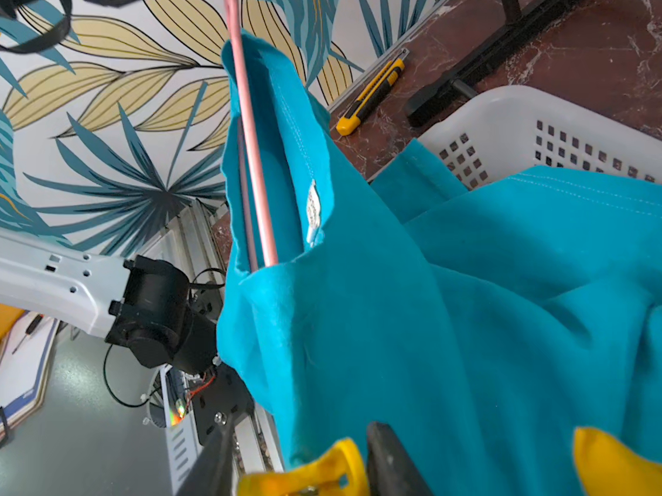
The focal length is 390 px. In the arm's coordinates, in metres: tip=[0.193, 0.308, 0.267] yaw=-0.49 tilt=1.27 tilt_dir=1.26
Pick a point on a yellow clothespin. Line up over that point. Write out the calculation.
Yellow clothespin: pixel (302, 488)
Going straight down, the gripper lands at: (313, 451)
Offset right in the picture ≈ -0.003 m
Offset up in the picture ≈ -0.007 m
Picture right, in the arm's axes = (cos(yaw), sin(yaw)) = (cos(-0.49), sin(-0.49)) = (0.882, -0.471)
Picture up, in the arm's axes = (-sin(yaw), cos(yaw)) = (0.471, 0.882)
Move = offset right × picture right + offset up × picture up = -0.003 × (0.882, -0.471) + (-0.007) × (0.471, 0.882) = (-0.006, -0.005) m
Target = tip + move = (0.193, 0.308) + (-0.006, -0.005) = (0.187, 0.303) m
Length of the move = √((-0.006)² + (-0.005)²) = 0.008 m
Lined up before moving (within 0.02 m)? 0.008 < 0.02, so yes
